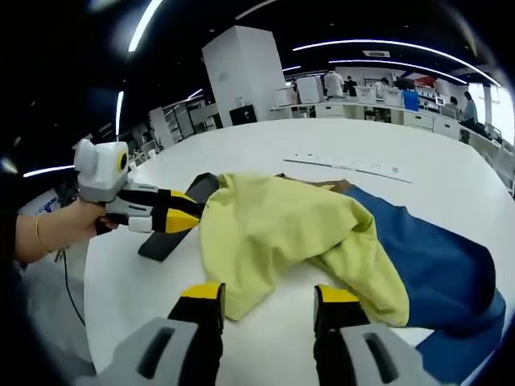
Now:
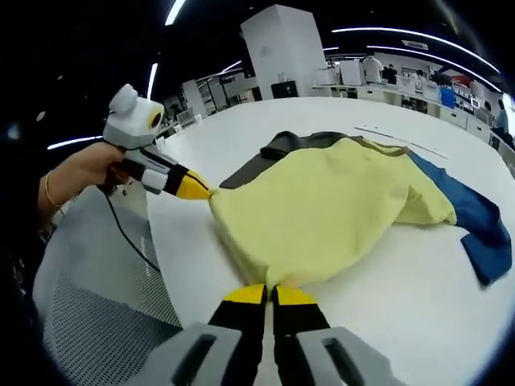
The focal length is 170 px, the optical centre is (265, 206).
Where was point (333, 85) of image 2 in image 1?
[292, 105]
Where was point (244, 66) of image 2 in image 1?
[204, 92]
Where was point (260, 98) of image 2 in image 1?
[220, 125]
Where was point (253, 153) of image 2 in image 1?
hidden
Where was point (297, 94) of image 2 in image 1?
[255, 118]
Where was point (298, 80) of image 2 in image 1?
[256, 103]
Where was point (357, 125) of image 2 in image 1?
[288, 154]
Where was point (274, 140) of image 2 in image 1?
hidden
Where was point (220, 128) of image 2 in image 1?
[160, 169]
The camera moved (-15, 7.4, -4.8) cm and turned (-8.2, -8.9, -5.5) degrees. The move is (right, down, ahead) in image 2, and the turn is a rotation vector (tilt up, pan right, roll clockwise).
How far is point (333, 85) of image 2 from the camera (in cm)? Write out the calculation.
Match in image 1: (292, 105)
Lens distortion: too large to triangulate
Depth by eye ≈ 182.2 cm
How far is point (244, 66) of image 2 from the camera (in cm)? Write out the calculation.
Match in image 1: (204, 92)
Lens distortion: too large to triangulate
Depth by eye ≈ 264.1 cm
